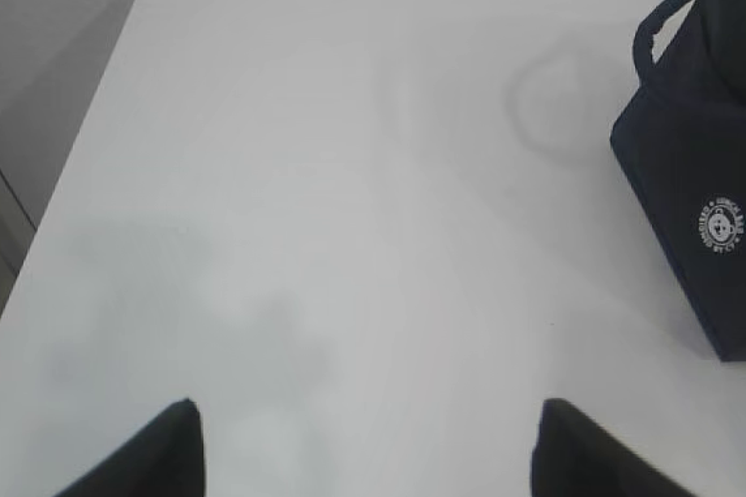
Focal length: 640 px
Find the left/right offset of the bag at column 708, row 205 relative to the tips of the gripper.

right: 0.183 meters

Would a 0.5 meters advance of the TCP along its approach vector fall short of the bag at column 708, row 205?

nope

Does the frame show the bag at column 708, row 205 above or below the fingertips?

above

